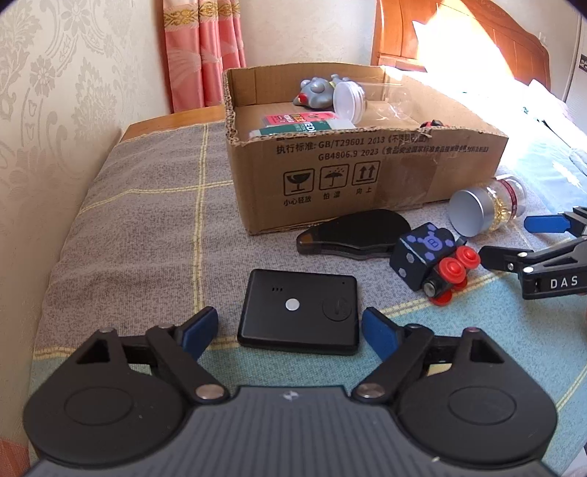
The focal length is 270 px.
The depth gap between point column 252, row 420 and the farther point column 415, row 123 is 25.8 cm.
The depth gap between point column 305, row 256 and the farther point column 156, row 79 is 37.0 cm.
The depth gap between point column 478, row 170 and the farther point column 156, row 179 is 4.3 cm.
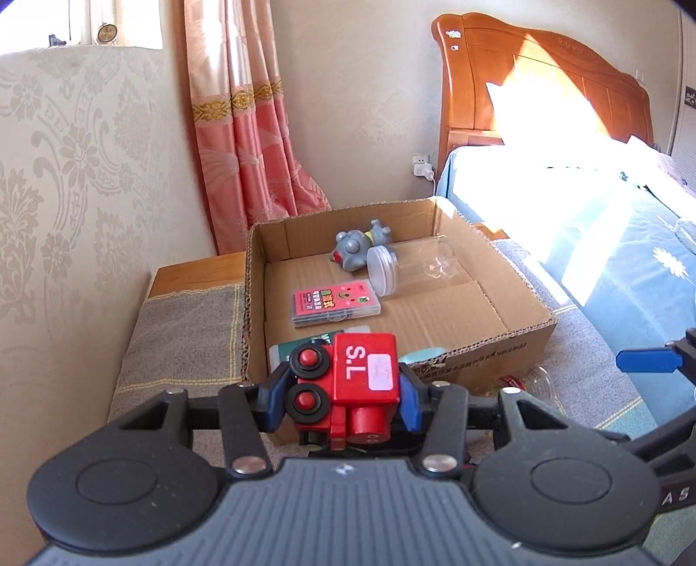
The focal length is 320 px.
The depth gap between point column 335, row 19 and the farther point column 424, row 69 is 19.4 cm.
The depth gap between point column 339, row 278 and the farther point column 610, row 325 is 17.4 cm.
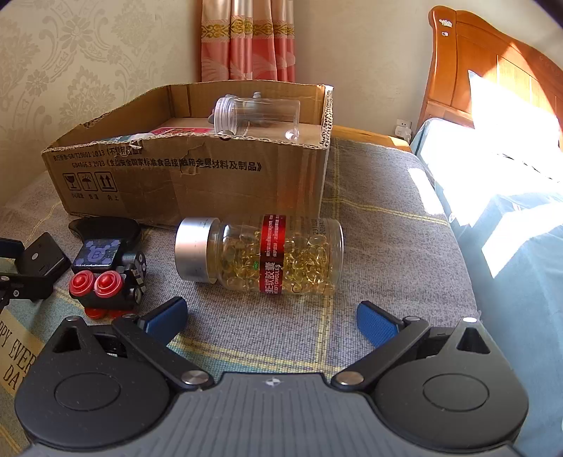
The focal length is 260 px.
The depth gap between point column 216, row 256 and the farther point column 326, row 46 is 86.8 cm.
